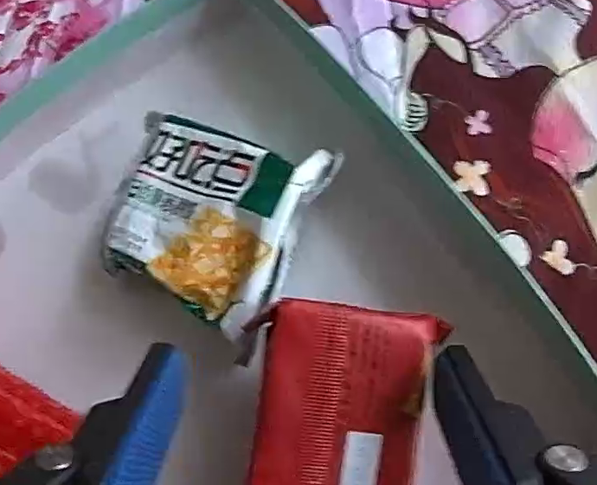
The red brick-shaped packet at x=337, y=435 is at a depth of 0.121 meters.
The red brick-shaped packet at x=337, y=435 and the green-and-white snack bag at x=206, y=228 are 0.071 meters apart.
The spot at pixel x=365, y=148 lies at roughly 0.175 meters from the camera.
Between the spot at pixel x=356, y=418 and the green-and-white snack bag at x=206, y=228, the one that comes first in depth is the spot at pixel x=356, y=418.
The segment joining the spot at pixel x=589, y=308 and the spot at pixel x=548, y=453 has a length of 0.088 meters.
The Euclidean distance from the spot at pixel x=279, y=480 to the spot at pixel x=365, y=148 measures 0.108 meters.
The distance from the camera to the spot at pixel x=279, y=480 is 0.116 meters.
